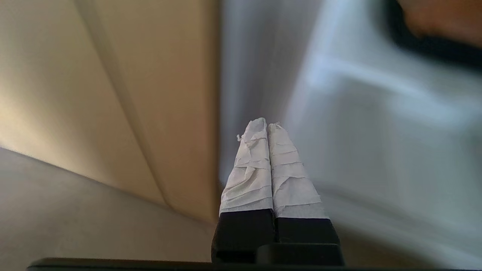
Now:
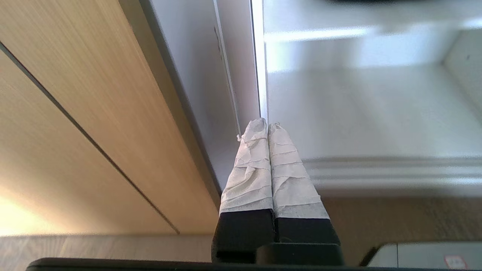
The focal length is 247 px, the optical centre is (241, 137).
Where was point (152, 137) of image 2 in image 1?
[180, 119]
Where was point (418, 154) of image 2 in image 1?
[416, 213]
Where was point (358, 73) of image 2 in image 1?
[388, 113]
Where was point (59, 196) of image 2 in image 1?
[72, 135]
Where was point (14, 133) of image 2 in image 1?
[54, 69]
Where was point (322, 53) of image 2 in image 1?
[361, 82]
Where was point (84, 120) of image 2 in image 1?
[124, 82]
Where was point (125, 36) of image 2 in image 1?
[196, 25]
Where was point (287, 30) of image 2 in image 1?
[341, 57]
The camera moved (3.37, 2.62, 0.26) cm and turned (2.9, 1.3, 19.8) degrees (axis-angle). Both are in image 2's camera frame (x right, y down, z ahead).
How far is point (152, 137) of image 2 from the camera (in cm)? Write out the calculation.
In image 1: (180, 119)
Lens distortion: small
With the camera's turn undone = (180, 119) rotated by (-2.9, -1.3, -19.8) degrees = (174, 154)
Disparity in x = 174 - 152 = 22 px
Pixels from centre = 174 - 241 = -67 px
Depth = (focal length * move right - pixels from centre * move ahead) / disparity = (247 * 3.37 - (-67) * 0.26) / 22 = (832.39 - (-17.42)) / 22 = 849.81 / 22 = 38.6 cm
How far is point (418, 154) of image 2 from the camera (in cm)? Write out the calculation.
In image 1: (416, 213)
Lens distortion: small
With the camera's turn undone = (416, 213) rotated by (-2.9, -1.3, -19.8) degrees = (427, 162)
Disparity in x = 427 - 418 = 9 px, too small to triangulate
Depth ≈ 81.5 cm
